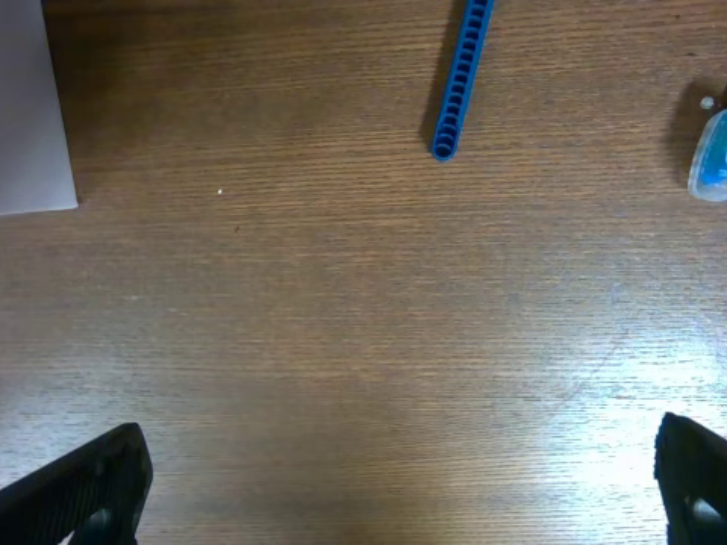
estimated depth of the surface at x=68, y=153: 243 millimetres
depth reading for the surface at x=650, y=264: 222 millimetres
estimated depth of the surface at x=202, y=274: 248 millimetres
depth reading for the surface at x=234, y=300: 248 millimetres
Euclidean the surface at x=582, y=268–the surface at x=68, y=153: 253 millimetres
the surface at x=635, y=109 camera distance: 210 millimetres
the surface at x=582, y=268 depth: 226 millimetres
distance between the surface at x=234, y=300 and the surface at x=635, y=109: 207 millimetres
